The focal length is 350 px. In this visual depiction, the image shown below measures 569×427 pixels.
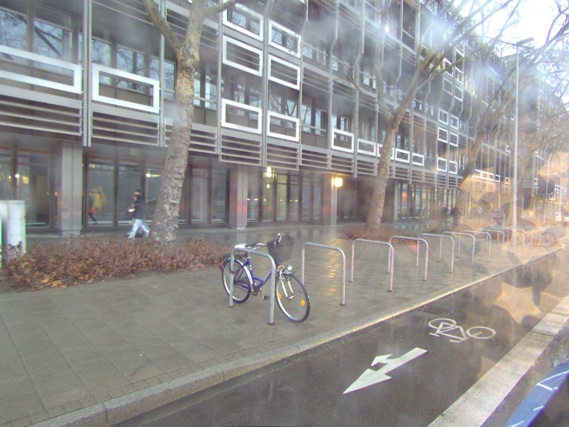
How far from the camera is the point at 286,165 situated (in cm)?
1727

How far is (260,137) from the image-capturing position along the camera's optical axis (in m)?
15.7

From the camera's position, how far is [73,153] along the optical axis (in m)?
11.6

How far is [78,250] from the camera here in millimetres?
6133

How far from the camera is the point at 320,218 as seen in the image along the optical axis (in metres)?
25.9

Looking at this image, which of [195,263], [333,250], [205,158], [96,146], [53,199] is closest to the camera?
[195,263]

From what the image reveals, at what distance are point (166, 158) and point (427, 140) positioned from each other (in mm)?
28716

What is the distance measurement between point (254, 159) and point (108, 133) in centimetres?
678

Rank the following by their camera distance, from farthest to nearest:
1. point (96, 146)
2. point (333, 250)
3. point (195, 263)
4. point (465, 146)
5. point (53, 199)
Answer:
point (465, 146) > point (53, 199) > point (96, 146) > point (333, 250) > point (195, 263)

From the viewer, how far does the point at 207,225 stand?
17632mm

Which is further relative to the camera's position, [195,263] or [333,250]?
[333,250]

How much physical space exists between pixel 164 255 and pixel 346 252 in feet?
19.1

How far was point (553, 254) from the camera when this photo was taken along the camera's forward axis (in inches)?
520

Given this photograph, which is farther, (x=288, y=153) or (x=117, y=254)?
(x=288, y=153)

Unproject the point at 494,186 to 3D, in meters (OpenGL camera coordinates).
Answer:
(24.27, 3.05, -42.41)

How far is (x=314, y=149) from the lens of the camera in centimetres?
1852

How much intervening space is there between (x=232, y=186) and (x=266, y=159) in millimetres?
2332

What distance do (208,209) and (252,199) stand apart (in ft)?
11.5

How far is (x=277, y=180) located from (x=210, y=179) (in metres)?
4.53

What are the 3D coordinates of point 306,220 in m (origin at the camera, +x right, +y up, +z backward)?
(1.50, -0.44, -24.60)

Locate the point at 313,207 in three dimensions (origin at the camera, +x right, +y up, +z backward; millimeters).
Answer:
(2314, 468, -28251)

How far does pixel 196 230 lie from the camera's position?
15.3 m

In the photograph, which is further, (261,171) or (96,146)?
(261,171)
